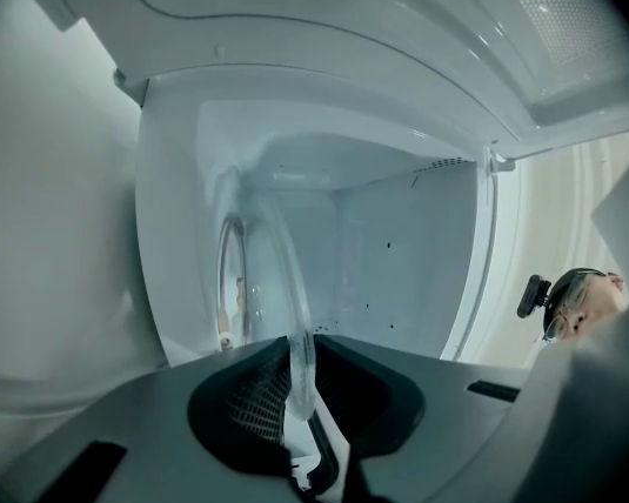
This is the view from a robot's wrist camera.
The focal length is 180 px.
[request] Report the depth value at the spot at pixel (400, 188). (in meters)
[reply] Its depth is about 0.184m.
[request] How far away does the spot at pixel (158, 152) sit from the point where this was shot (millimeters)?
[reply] It's about 54mm away.
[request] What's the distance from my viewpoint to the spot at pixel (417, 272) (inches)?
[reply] It's 6.7in away.
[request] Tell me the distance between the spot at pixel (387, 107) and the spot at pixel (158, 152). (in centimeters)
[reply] About 10.6cm.
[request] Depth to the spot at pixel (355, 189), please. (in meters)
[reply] The depth is 0.280m.
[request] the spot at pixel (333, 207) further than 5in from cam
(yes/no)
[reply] yes
